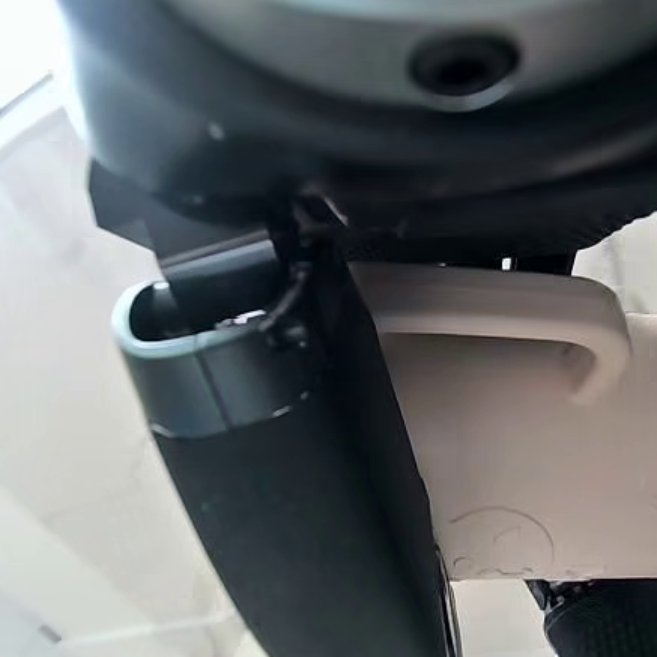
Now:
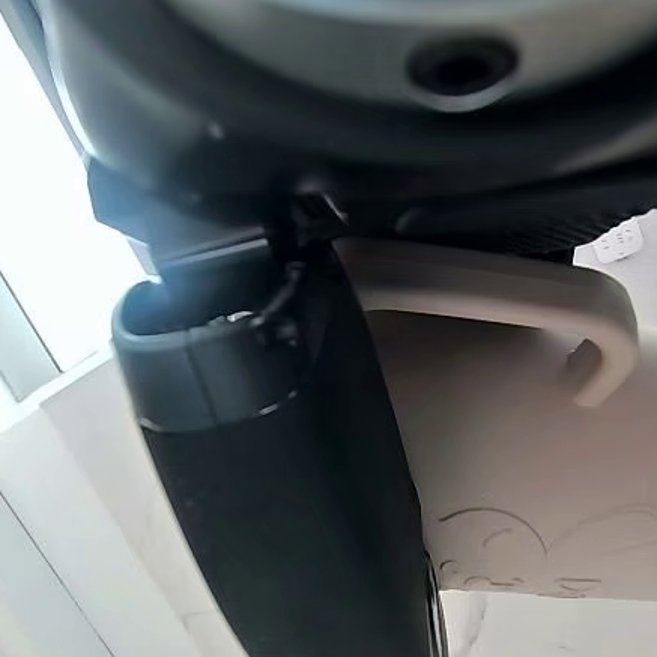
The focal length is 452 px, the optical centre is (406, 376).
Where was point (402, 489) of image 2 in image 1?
on the gripper
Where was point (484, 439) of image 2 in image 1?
moved
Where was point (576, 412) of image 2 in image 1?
moved
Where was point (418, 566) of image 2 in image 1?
on the gripper
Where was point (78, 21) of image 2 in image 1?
on the gripper
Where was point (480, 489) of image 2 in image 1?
moved
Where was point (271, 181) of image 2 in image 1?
on the gripper
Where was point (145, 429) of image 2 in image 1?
on the gripper
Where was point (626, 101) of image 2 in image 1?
on the gripper
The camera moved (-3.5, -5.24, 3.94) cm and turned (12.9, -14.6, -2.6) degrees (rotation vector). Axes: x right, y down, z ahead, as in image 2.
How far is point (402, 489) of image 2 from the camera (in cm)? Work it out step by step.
In image 1: it moves with the camera, so can't triangulate
Depth by eye ≈ 7.2 cm
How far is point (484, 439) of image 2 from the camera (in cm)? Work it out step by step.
In image 1: it moved, so can't triangulate
Depth by eye ≈ 9.0 cm
